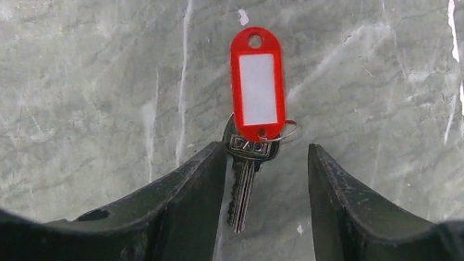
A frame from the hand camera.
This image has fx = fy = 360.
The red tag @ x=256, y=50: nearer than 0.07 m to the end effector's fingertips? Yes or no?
Yes

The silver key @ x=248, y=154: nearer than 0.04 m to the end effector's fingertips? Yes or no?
Yes

